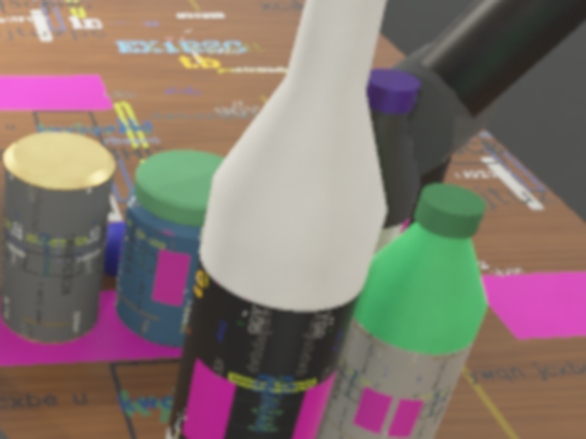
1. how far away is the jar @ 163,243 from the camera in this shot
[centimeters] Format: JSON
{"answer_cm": 58.6}
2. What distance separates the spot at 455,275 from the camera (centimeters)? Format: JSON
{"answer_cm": 49.8}
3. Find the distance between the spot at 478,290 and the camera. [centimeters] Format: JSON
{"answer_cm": 51.1}
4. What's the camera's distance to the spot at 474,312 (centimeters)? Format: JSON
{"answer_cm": 50.7}
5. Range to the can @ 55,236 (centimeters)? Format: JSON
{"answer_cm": 56.2}
